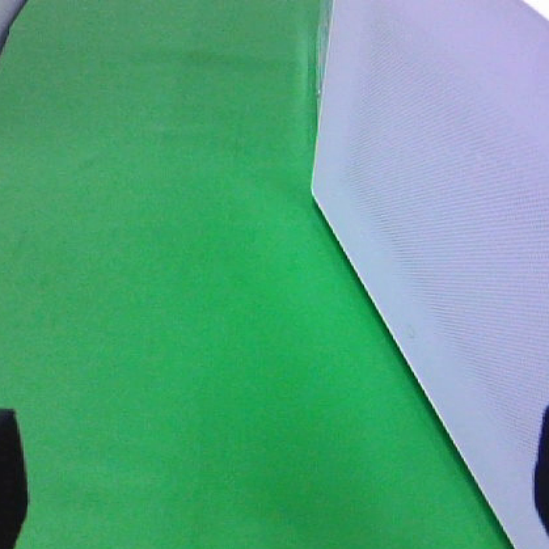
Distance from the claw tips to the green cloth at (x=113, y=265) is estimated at 40.3cm.
